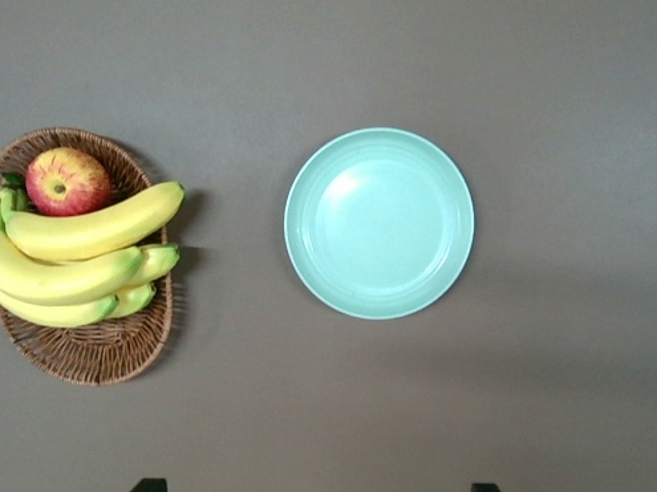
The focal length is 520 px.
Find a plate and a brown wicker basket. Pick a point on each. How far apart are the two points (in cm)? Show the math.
Plate: at (378, 226), depth ≈ 55.8 cm
Brown wicker basket: at (106, 352), depth ≈ 59.5 cm
Gap across the image ≈ 34.4 cm
Depth gap = 59.5 - 55.8 = 3.7 cm
Distance = √(gap across the image² + depth gap²) = √(34.4² + 3.7²) = 34.6 cm
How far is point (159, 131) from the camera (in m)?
0.548
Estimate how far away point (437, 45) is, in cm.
51.8
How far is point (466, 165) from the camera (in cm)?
54.4
